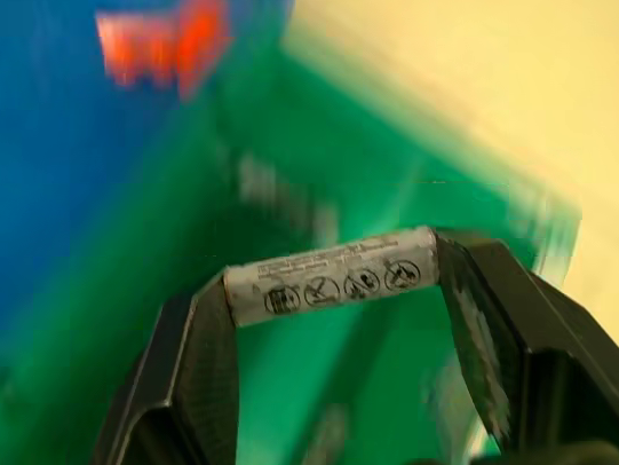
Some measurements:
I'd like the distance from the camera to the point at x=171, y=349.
7 centimetres
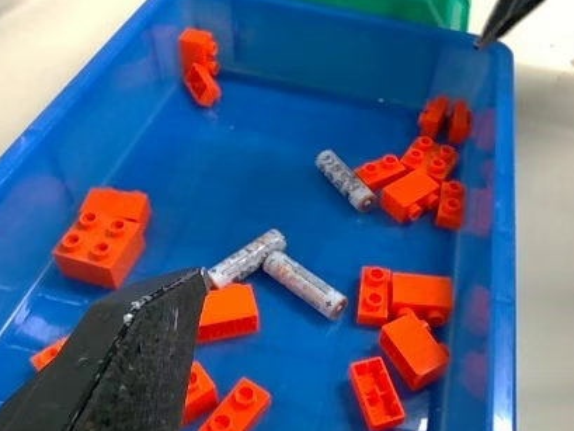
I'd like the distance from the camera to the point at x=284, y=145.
36 centimetres
